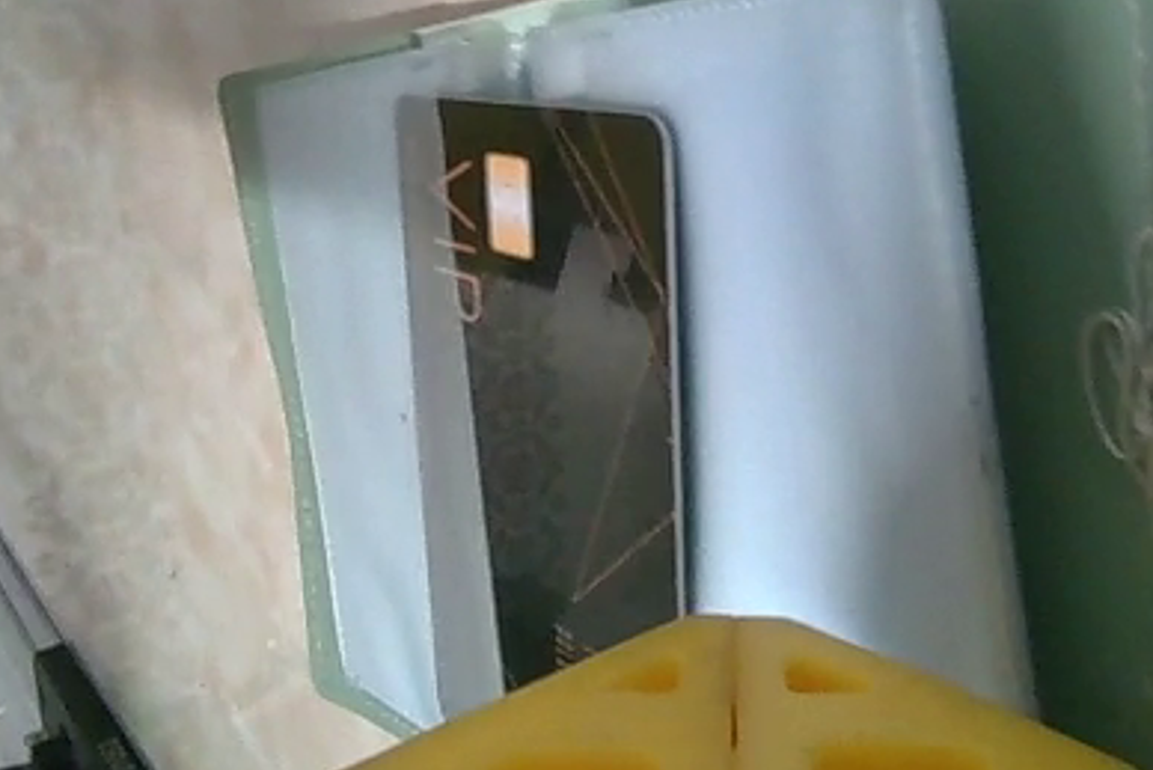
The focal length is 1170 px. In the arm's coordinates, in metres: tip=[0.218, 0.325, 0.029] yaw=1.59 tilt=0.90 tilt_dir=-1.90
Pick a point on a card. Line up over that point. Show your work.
Card: pixel (548, 245)
Spot straight below the gripper: (832, 633)
Offset right in the picture ≈ -0.040 m
Offset up in the picture ≈ 0.029 m
Picture right, in the arm's axes = (cos(yaw), sin(yaw)) = (cos(1.59), sin(1.59)) = (-0.019, 1.000)
Picture up, in the arm's axes = (-sin(yaw), cos(yaw)) = (-1.000, -0.019)
Move = offset right · picture right + offset up · picture up = -0.040 · (-0.019, 1.000) + 0.029 · (-1.000, -0.019) = (-0.028, -0.041) m
Goal = tip + move = (0.218, 0.325) + (-0.028, -0.041) = (0.190, 0.284) m
Distance to move = √((-0.028)² + (-0.041)²) = 0.050 m
Lined up to begin with (within 0.02 m)? 0.050 ≥ 0.02, so no
